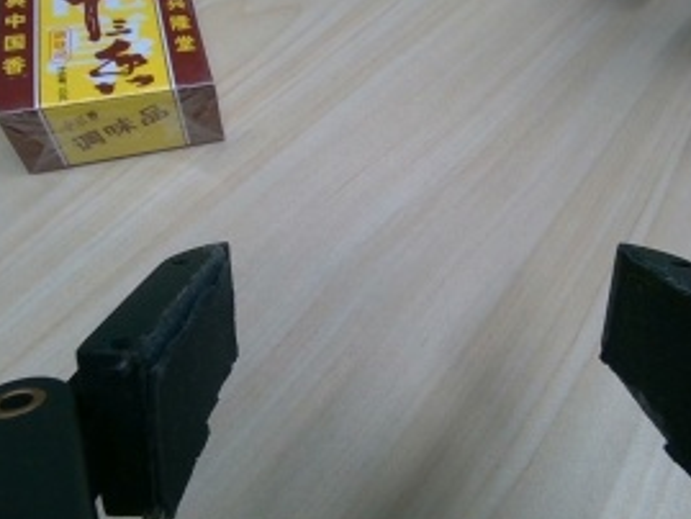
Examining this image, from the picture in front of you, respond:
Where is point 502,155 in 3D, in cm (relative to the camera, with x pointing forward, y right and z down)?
(18.5, 5.3, -3.5)

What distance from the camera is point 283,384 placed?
5.49 inches

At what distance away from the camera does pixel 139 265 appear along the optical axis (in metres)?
0.156

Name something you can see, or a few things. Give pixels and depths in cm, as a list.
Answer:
- box (101, 44): 16.8 cm

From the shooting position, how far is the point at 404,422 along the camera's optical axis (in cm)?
13.5

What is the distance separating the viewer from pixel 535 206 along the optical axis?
173 millimetres

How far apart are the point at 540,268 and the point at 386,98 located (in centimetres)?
8.2

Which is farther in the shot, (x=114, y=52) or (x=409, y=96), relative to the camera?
(x=409, y=96)

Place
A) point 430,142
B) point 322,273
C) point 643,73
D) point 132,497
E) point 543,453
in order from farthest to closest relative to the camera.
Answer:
point 643,73 → point 430,142 → point 322,273 → point 543,453 → point 132,497

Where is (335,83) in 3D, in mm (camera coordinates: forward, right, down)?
(200, -4, -64)

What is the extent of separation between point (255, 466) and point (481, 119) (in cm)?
13.5

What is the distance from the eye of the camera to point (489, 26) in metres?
0.223

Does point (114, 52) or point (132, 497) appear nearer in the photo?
point (132, 497)

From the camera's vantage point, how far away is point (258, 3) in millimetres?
223

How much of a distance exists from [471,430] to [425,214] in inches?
2.59

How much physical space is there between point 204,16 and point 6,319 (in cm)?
13.4

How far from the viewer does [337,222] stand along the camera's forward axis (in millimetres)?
167

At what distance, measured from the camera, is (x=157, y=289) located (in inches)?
3.23
